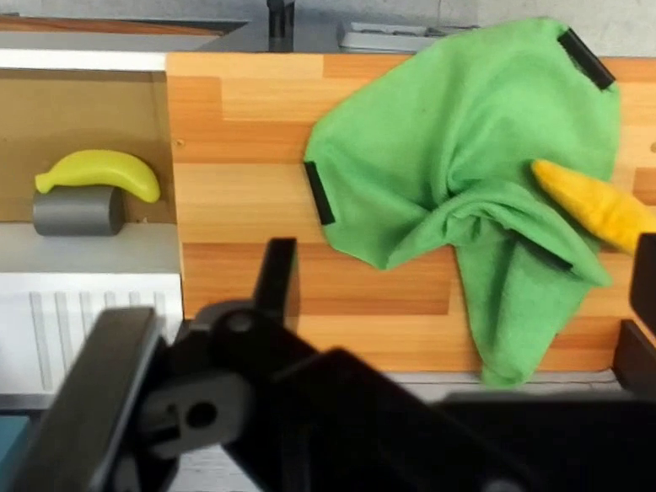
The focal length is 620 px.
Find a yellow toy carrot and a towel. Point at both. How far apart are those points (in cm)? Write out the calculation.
Yellow toy carrot: pixel (595, 205), depth ~ 38.3 cm
Towel: pixel (398, 147), depth ~ 39.6 cm
Difference across the image ~ 12.7 cm
Depth difference = 39.6 - 38.3 = 1.3 cm
Distance = sqrt(difference across the image**2 + depth difference**2) = sqrt(12.7**2 + 1.3**2) = 12.8 cm
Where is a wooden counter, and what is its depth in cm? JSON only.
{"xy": [246, 138], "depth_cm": 42.9}
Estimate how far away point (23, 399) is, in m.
0.483
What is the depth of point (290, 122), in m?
0.426
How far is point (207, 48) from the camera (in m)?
0.429
